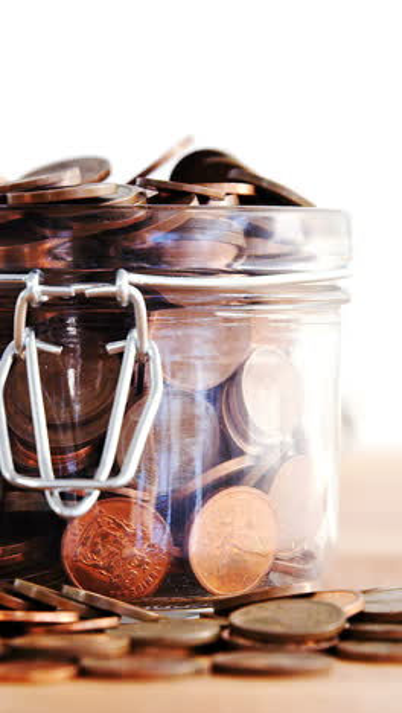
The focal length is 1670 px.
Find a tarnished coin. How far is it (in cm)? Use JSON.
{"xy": [143, 666], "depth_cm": 29.4}
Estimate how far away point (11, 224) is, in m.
0.328
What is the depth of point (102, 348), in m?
0.334
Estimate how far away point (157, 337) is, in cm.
33.5
